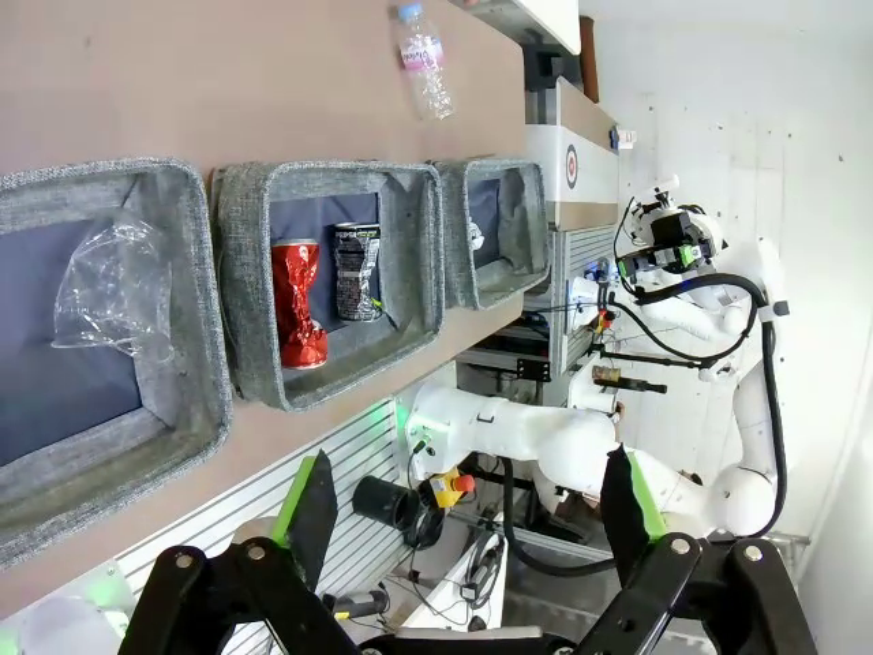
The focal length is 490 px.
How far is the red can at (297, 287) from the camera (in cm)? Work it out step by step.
Physical size: about 12.2 cm
Edge pixels: (293, 241), (305, 367)
Apparent size = sqrt((305 - 293)^2 + (367 - 241)^2) = 127 px
Depth = focal length * physical size / apparent size = 490 * 12.2 / 127 = 47.1 cm
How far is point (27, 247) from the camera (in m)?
0.258
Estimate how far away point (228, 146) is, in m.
0.407
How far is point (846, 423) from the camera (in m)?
2.798
